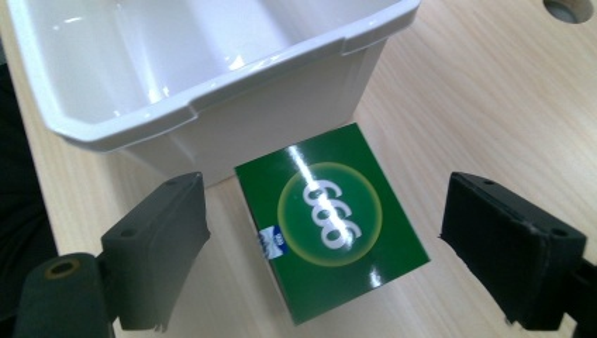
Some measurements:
1. Point (456,276) is how far from the empty white plastic bin at pixel (190,90)? Reply in plain English.
Straight-line distance, the empty white plastic bin at pixel (190,90) to point (456,276): 21.2 cm.
2. Point (57,221) is how far from point (430,195)? Reply in plain English.
Straight-line distance, point (430,195) to point (57,221): 28.7 cm.
3. Point (21,96) is how far from point (383,23)? Reply in plain English.
Straight-line distance, point (383,23) to point (21,96): 31.0 cm.
